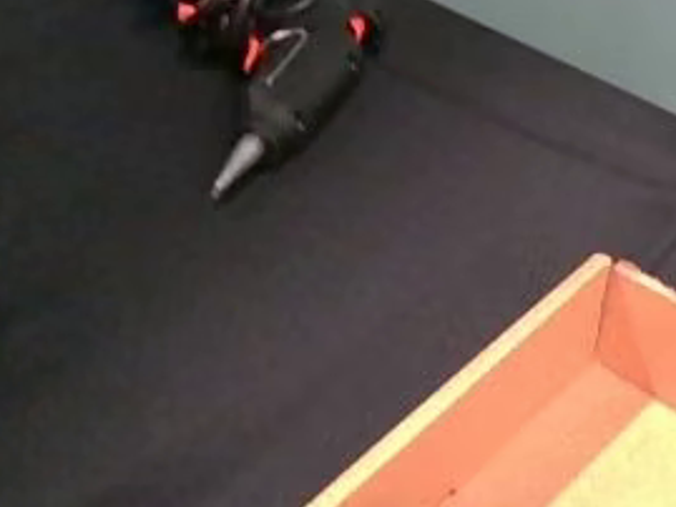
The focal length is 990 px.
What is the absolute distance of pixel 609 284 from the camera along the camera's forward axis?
0.275m

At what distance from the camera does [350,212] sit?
1.142 ft

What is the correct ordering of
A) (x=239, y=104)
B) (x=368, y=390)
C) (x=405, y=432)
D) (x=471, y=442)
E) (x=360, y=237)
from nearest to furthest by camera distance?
(x=405, y=432) → (x=471, y=442) → (x=368, y=390) → (x=360, y=237) → (x=239, y=104)

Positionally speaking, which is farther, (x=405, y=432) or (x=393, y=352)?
(x=393, y=352)

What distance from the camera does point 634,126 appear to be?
1.238 ft

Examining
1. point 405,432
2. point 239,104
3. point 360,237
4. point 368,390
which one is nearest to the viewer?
point 405,432

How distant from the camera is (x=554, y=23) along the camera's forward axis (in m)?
0.768

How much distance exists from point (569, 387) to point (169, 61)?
8.73 inches

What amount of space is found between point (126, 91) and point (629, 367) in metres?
0.227

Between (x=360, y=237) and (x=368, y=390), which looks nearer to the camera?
(x=368, y=390)

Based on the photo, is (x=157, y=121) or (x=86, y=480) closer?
(x=86, y=480)

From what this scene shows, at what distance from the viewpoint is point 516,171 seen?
0.361 metres

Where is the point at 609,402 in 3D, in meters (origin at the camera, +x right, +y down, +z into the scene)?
(0.080, 0.044, 0.282)

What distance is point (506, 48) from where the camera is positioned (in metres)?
0.419

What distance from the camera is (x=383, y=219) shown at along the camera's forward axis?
345mm

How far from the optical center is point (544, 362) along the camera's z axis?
269 mm

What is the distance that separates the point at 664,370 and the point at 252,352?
12.2 centimetres

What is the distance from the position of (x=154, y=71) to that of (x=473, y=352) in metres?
0.191

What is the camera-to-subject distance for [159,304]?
1.049 ft

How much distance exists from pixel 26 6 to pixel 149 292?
0.189 m

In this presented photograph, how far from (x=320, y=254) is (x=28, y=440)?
0.356ft

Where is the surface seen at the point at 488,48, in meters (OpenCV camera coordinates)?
(0.064, -0.086, 0.419)

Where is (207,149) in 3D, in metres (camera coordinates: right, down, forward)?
(-0.047, -0.038, 0.375)
